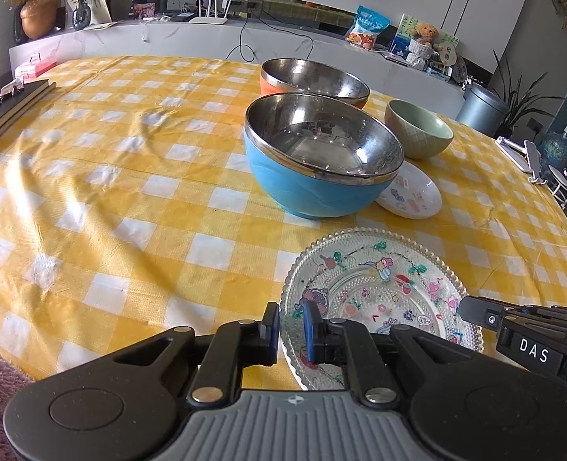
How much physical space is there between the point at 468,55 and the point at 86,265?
78.02 inches

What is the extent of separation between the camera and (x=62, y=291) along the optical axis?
15.0cm

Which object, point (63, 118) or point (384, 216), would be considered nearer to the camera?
point (384, 216)

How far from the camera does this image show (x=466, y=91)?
1.232 meters

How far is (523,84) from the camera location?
4.118 feet

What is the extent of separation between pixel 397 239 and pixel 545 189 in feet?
1.701

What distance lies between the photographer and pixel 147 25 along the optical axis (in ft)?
3.729

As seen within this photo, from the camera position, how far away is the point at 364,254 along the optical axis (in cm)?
20.3

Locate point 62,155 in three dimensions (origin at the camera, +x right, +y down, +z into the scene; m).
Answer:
(-0.229, -0.079, 0.235)

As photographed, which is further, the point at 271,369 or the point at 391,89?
the point at 391,89

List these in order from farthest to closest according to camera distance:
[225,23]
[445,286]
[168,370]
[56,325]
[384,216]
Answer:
[225,23], [384,216], [445,286], [56,325], [168,370]

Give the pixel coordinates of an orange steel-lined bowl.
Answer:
(274,89)

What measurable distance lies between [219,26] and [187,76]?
1084 millimetres

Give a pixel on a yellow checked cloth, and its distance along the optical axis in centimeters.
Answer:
(135, 172), 23.4 centimeters

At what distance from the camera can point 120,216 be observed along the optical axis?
20.1 cm

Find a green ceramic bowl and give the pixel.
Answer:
(420, 133)

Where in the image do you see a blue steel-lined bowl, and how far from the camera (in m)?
(317, 188), 0.176 m

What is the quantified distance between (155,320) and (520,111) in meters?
2.096

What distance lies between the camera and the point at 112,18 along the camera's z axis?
1223 mm

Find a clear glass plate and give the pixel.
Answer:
(376, 291)

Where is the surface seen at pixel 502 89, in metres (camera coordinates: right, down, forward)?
(1.396, -0.927, 1.346)

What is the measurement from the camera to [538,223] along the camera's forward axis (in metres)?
0.326

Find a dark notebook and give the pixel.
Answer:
[13,105]
